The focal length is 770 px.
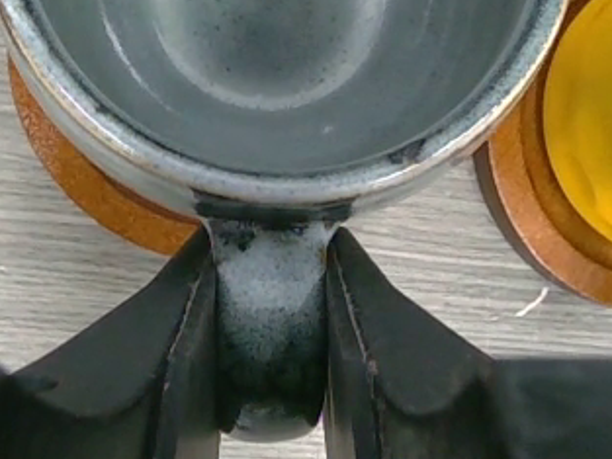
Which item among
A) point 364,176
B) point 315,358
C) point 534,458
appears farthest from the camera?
point 315,358

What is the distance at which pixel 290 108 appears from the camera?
0.431 feet

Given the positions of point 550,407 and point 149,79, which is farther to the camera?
point 149,79

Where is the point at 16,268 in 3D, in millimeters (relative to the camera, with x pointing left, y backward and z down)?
(75, -199, 10)

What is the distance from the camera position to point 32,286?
200mm

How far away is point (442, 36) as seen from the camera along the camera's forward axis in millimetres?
125

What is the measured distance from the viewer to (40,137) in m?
0.19

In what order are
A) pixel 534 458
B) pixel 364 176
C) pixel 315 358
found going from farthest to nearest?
pixel 315 358 > pixel 364 176 > pixel 534 458

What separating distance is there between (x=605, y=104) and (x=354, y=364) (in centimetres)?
12.5

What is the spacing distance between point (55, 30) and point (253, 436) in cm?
6.8

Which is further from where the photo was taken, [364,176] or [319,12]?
[319,12]

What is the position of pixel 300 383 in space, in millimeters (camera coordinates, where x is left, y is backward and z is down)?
(1, -119, 23)

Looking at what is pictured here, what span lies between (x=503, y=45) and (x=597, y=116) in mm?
86

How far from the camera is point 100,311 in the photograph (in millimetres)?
205

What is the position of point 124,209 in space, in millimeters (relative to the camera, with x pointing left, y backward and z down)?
(45, -191, -5)

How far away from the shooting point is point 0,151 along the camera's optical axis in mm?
194

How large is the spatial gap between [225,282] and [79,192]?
86mm

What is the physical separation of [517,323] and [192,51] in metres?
0.14

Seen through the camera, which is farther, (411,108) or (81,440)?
(411,108)

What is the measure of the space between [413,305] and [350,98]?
0.04 metres

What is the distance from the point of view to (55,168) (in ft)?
0.61

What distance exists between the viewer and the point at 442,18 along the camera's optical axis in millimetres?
126

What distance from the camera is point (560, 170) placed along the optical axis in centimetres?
20.9
